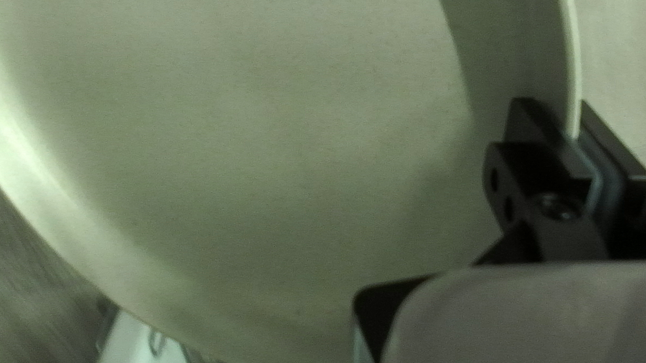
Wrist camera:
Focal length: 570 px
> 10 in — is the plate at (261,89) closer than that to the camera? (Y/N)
Y
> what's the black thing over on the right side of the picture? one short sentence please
it's part of the robot's gripper.
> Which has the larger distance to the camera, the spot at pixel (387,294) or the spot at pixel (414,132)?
the spot at pixel (414,132)
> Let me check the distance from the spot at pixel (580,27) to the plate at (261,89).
~9.6 in
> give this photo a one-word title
grip
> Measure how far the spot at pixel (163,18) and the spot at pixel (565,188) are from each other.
~5.9 in
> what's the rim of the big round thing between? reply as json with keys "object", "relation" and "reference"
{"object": "rim of the round dish", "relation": "between", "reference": "black gripper jaws"}
